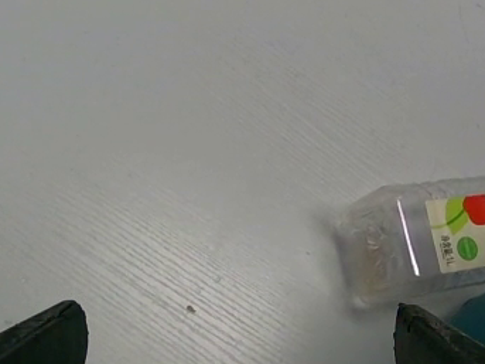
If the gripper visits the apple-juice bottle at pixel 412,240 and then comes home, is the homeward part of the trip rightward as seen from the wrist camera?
no
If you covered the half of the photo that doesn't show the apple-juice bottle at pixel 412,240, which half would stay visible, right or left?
right
